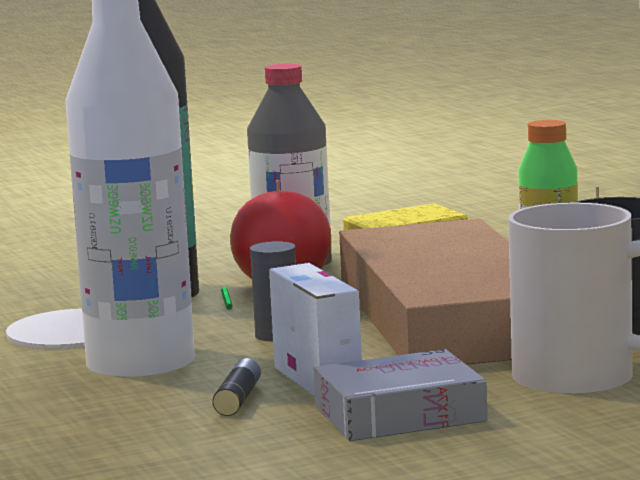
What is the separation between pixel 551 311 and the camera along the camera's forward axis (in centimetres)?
121.9

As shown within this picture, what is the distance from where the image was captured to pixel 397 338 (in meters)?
1.320

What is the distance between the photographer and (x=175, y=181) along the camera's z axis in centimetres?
129.7

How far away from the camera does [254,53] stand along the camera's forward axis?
283.7 cm

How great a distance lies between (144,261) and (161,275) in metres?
0.016

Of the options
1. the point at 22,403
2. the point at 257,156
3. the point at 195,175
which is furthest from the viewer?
the point at 195,175

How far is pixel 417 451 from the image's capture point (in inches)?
44.71

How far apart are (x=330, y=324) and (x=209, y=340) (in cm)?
18.0

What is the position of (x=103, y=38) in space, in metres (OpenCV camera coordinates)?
(-0.143, -0.133, 1.273)

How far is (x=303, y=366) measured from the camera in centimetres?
125.7

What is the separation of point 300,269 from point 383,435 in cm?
16.7

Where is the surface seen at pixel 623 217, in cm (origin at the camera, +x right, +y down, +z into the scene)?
(19.7, -1.5, 124.7)

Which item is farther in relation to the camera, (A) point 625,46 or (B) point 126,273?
(A) point 625,46

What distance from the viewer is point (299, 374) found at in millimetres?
1266

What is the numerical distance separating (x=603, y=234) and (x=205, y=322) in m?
0.351

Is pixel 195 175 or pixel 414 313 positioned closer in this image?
pixel 414 313

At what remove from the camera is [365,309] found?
1.428 m
